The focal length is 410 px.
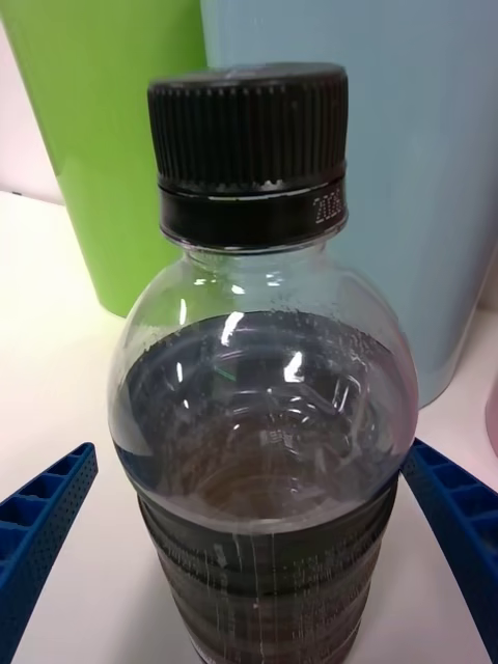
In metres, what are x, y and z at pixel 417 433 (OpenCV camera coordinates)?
(0.098, 0.055, 0.230)

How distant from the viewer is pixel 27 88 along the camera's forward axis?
0.833 feet

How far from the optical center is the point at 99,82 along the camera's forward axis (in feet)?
0.76

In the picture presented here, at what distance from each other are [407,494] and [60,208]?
580 mm

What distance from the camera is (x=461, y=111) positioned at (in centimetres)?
14.0

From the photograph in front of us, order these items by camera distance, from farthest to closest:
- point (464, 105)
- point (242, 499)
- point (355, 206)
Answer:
point (355, 206), point (464, 105), point (242, 499)

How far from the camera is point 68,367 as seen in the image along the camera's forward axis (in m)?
0.30

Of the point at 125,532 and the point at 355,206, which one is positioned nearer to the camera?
the point at 355,206

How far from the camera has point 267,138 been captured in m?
0.07

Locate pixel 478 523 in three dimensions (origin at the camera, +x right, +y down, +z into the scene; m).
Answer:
(0.055, 0.044, 0.095)

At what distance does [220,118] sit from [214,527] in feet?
0.24

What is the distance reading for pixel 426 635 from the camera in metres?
0.15

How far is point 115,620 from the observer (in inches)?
6.44

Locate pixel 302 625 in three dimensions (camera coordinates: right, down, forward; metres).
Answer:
(0.014, 0.072, 0.100)

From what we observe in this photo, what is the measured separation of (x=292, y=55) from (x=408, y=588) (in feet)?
0.69

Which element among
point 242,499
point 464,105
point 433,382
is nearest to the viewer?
point 242,499

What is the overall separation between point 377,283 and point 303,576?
5.17 inches

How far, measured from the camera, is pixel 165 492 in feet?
0.27

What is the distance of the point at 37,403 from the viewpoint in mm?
268

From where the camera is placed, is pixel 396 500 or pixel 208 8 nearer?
pixel 208 8

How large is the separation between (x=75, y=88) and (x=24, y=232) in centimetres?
34.0

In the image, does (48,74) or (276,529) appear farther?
(48,74)

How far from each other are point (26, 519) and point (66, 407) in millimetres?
167
